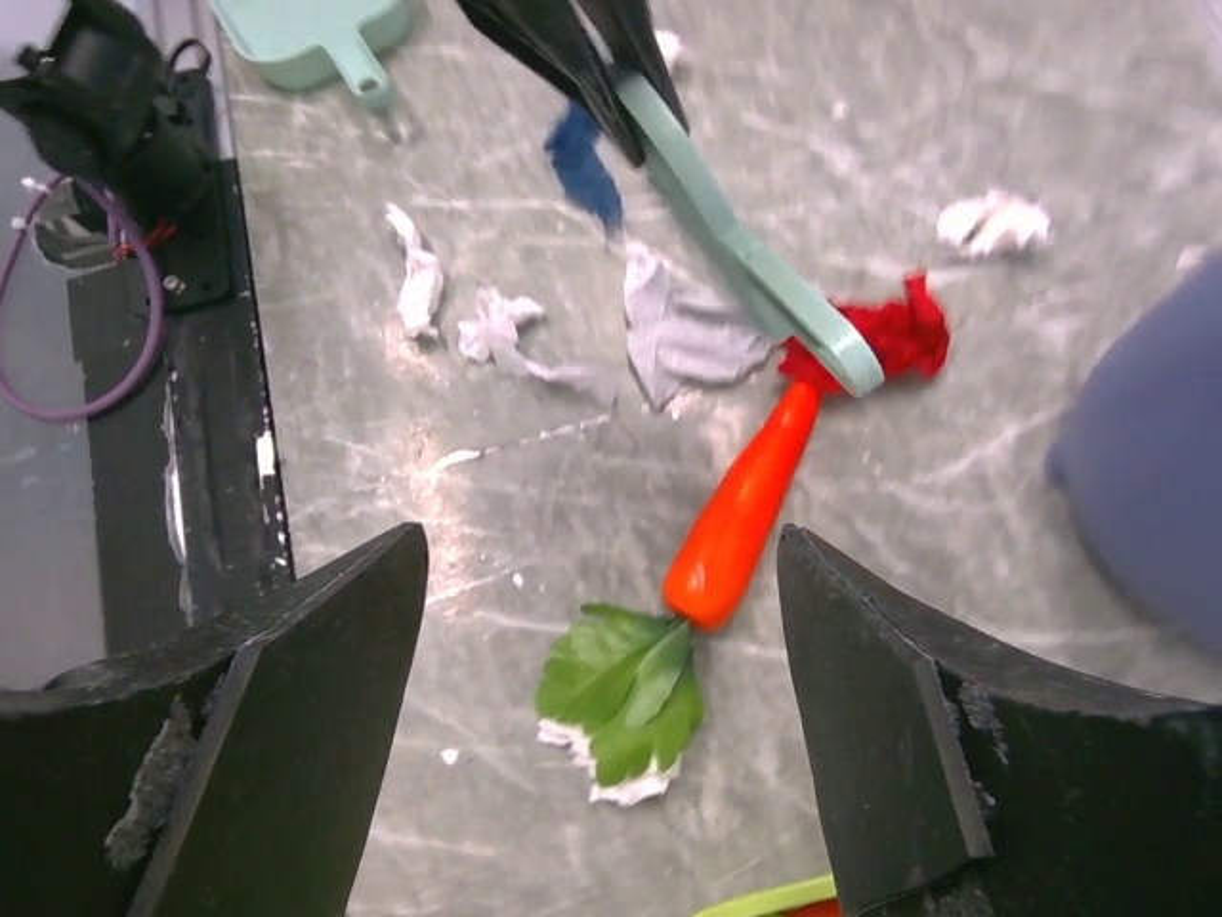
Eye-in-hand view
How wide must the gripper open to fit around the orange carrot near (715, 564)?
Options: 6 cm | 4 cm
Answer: 4 cm
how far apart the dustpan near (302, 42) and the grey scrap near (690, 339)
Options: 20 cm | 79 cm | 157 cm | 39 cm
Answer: 39 cm
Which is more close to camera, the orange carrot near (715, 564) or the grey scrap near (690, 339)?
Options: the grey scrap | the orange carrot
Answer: the orange carrot
